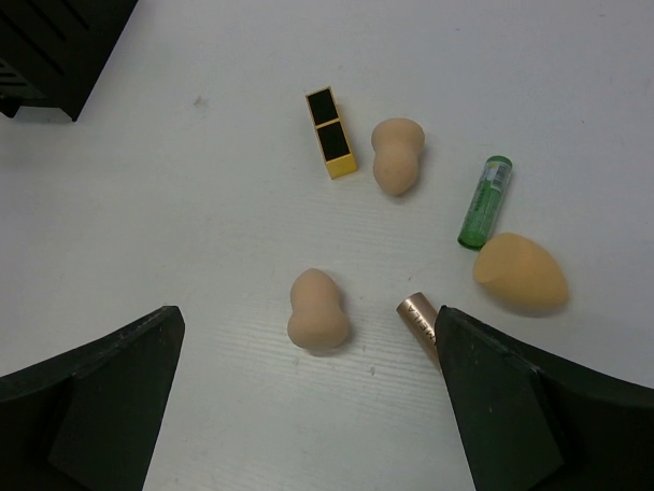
Prompt: In a pixel editor, which arrow, right or left, would you hold to drag a marker placed on the rose-gold tube at column 420, row 321 over to the peach sponge at column 317, row 312?
Response: left

Prompt: Which direction would be a mistaken instruction for sliding from the peach sponge at column 317, row 312 over to the rose-gold tube at column 420, row 321 in this image, left or right?
Response: left

Prompt: Which side edge, left or right, could the egg-shaped sponge at column 520, row 271 reach with the shorter sideways trip?
Response: right

Prompt: Is the pixel column number of the green tube at column 484, row 200 lower than that of the image's centre column?
Response: no

Prompt: Suppose the image is mirrored across its vertical midline. Is the egg-shaped sponge at column 520, row 271 then right or left of centre?
Response: left

